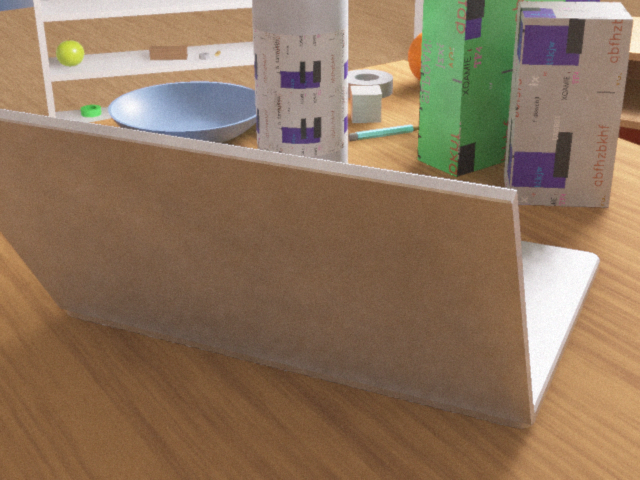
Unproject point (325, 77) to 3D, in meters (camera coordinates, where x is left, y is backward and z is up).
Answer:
(-0.005, -0.885, 0.147)

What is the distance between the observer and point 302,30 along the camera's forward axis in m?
0.860

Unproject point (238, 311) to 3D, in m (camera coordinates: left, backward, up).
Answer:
(0.052, -0.617, -0.045)

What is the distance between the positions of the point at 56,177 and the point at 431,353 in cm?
23.9

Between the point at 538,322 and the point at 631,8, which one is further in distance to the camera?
the point at 631,8

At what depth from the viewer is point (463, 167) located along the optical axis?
97.0 centimetres

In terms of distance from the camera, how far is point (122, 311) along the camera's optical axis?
687 millimetres

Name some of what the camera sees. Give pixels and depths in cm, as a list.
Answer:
- bowl (188,110): 113.1 cm
- pencil (382,132): 107.1 cm

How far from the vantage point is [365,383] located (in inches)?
24.99

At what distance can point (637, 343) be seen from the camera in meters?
0.690

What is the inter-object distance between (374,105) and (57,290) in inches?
20.34

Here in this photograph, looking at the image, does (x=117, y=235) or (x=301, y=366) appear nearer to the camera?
(x=117, y=235)

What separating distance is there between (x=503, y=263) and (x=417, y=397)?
7.23 inches

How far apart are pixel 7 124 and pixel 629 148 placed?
2.338 ft

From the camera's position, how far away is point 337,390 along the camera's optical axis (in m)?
0.641

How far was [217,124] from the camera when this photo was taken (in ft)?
3.627

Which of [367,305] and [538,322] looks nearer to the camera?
[367,305]

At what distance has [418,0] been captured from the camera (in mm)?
4121
